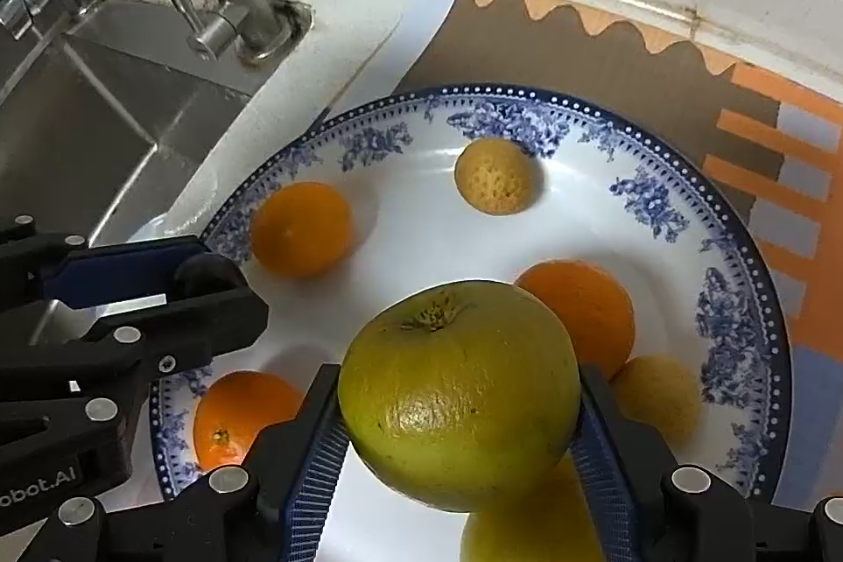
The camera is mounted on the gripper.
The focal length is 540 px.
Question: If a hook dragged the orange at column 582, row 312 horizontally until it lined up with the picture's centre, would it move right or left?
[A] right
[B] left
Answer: [B]

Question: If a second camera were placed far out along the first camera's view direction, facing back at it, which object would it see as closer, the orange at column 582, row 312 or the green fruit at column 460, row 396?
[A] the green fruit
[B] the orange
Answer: [B]

